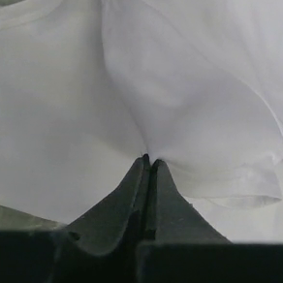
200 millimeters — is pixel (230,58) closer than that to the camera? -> no
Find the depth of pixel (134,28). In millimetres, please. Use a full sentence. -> The camera is separated from pixel (134,28) by 233 millimeters.
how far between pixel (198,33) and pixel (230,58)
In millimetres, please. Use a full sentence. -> The vector from pixel (198,33) to pixel (230,58) has a length of 33 millimeters.
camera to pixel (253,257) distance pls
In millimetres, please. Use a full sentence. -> In this image, the depth of pixel (253,257) is roughly 33 millimeters.
